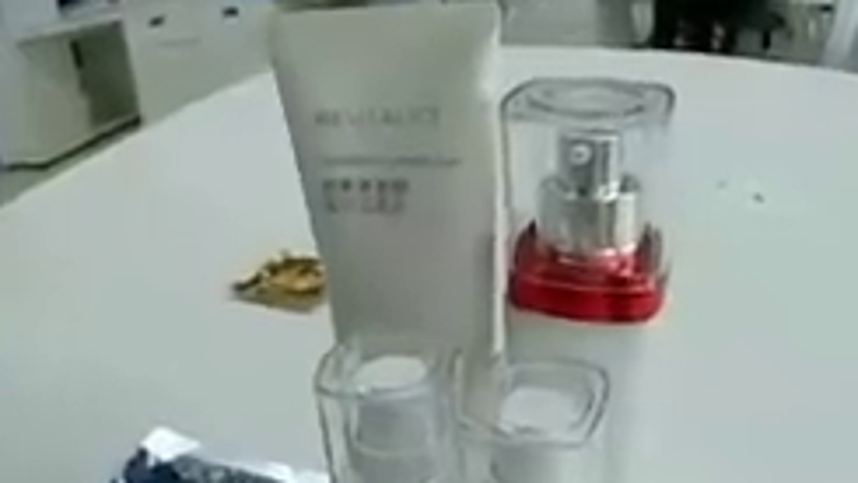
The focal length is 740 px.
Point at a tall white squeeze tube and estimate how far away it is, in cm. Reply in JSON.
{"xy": [386, 82], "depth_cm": 17.0}
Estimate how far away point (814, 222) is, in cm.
45.7
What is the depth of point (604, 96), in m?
0.157
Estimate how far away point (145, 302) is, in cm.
47.5
